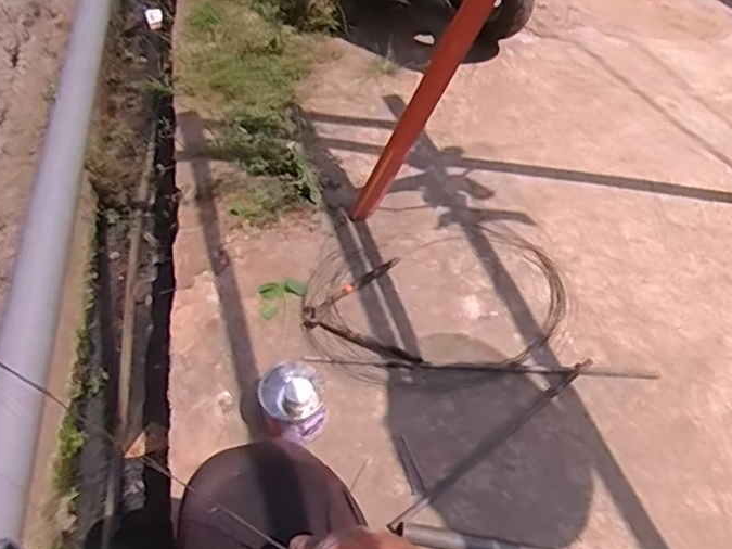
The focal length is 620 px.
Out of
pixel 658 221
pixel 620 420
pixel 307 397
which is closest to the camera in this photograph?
pixel 307 397

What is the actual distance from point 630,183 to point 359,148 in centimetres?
57.9

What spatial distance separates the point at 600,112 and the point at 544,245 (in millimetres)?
436

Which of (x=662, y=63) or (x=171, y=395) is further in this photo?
(x=662, y=63)

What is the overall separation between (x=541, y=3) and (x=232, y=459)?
1702 millimetres

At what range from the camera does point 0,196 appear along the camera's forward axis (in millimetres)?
1133

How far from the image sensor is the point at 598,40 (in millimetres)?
1705

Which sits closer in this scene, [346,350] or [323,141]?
[346,350]

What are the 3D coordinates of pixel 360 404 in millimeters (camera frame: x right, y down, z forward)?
(-9, 205, 990)

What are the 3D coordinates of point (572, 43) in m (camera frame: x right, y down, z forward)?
(0.546, -0.612, 1.654)

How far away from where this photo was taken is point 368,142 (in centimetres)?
140.9

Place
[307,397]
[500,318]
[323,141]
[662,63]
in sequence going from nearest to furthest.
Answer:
[307,397], [500,318], [323,141], [662,63]

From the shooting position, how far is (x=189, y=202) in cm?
128.1

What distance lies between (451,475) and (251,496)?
0.548 metres

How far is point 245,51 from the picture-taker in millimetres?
1514

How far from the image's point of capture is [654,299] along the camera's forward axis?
1.116m

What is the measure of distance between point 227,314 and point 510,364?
49.1cm

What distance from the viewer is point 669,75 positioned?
158.7 centimetres

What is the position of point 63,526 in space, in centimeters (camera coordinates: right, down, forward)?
(-48.7, 40.6, 100.3)

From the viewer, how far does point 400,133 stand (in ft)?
3.585

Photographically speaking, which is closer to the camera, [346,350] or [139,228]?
[346,350]

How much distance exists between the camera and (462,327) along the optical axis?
1084 mm

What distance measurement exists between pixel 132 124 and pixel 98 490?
1018 millimetres
